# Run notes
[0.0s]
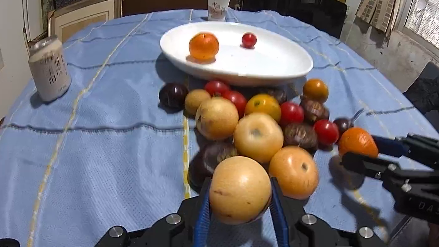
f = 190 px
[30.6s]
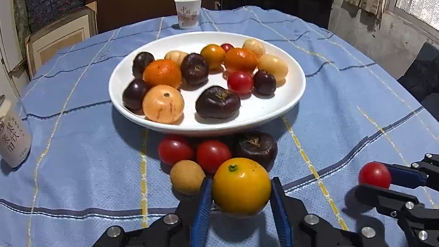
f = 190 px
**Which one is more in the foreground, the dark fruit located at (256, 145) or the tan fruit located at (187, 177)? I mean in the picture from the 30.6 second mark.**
The tan fruit, I think.

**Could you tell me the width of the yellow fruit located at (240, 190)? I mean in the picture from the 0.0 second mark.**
3.4 cm

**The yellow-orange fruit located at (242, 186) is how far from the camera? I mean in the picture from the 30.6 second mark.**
That's 10.5 cm.

